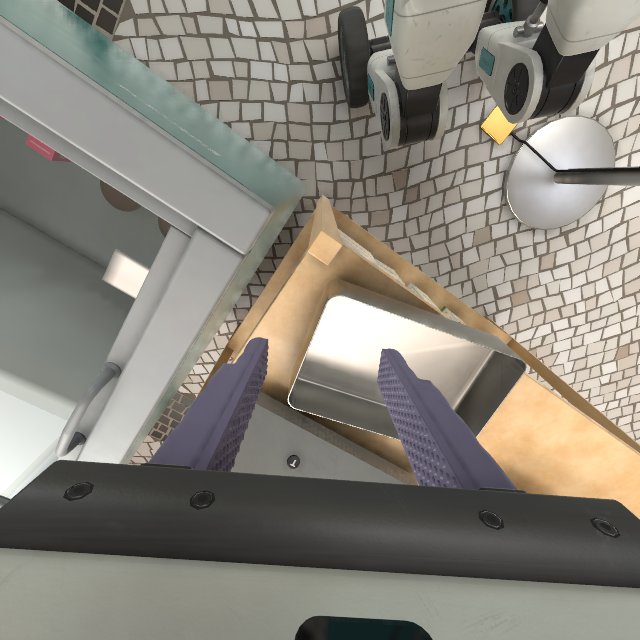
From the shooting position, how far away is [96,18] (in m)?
0.916

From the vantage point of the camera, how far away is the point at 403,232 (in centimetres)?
114.7

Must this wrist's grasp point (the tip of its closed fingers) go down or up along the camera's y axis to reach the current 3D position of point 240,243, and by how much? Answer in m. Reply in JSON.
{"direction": "up", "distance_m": 0.094}

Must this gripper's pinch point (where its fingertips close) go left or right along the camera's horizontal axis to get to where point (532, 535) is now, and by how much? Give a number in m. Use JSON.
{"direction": "right", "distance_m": 0.039}

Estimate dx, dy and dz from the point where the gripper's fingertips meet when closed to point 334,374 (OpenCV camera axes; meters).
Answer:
(0.018, 0.051, 0.255)

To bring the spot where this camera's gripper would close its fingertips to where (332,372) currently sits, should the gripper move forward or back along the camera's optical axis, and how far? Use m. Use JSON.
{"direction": "forward", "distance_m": 0.253}

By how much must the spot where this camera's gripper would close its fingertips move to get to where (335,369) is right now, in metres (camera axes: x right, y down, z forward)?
(0.019, 0.043, 0.251)

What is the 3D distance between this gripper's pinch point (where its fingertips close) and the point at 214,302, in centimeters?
15.5

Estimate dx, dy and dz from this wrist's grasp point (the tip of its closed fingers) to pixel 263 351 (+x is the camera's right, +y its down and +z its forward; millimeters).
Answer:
(-34, -8, -22)

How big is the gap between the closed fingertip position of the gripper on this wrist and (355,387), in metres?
0.277

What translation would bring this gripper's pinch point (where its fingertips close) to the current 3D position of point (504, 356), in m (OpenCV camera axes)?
(0.236, 0.021, 0.216)

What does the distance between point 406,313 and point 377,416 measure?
0.164 meters

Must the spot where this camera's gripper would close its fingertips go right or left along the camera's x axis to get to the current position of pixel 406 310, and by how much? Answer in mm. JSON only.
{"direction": "right", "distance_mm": 99}

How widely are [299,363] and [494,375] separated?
0.842 ft

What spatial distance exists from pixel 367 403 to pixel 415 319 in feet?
0.549

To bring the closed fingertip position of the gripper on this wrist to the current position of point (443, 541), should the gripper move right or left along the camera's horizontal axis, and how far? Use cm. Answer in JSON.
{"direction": "right", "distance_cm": 2.1}

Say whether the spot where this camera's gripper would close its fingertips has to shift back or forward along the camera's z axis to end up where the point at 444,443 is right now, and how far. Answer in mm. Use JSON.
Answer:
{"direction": "back", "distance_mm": 96}

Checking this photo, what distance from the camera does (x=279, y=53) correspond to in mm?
945

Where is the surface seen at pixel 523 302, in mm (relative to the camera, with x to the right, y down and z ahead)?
(776, -67, 1246)

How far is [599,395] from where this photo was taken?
1418 millimetres
